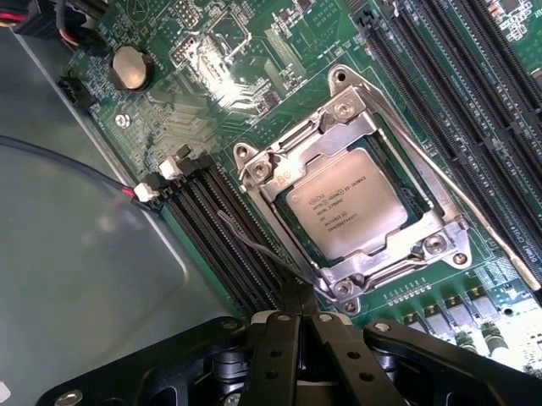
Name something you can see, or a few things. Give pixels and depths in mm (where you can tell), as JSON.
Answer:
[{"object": "green motherboard", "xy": [196, 101], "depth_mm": 165}, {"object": "cpu", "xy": [349, 203], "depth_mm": 147}, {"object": "thin wire lever", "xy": [246, 240]}]

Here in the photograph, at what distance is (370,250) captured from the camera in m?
0.151

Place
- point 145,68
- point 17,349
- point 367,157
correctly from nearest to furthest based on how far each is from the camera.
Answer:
1. point 17,349
2. point 367,157
3. point 145,68

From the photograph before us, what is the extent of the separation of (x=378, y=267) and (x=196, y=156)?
0.106 metres

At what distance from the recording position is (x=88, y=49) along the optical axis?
0.528 ft

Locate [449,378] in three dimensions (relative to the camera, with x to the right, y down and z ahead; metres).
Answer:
(0.045, 0.043, 0.082)

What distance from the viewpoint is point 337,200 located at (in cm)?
14.9

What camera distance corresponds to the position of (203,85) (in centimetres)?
16.1

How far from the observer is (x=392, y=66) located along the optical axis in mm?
132

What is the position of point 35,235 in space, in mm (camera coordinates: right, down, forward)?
(-93, 11, 131)

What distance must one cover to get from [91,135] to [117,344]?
113 mm

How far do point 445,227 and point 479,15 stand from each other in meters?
0.081

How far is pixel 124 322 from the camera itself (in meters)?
0.142

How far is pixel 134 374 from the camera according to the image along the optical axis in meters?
0.080

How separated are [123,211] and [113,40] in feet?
0.288

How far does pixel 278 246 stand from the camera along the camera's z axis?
172mm

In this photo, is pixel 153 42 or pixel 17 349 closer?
pixel 17 349

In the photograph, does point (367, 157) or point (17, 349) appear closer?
point (17, 349)
